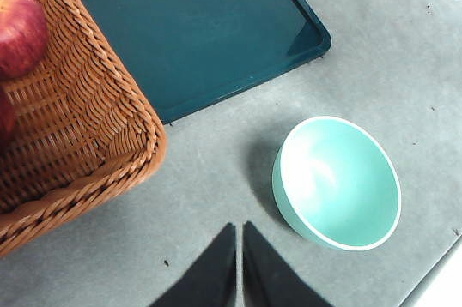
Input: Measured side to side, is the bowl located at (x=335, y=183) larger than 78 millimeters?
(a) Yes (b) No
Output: (a) Yes
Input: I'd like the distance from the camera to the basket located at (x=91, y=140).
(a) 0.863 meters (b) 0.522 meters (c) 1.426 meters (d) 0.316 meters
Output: (d) 0.316 meters
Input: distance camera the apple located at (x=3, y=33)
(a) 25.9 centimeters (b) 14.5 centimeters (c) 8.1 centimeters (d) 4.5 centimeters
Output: (a) 25.9 centimeters
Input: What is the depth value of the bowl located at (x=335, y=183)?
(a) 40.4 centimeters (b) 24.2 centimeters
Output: (a) 40.4 centimeters
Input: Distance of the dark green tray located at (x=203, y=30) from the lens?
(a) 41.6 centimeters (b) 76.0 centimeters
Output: (a) 41.6 centimeters
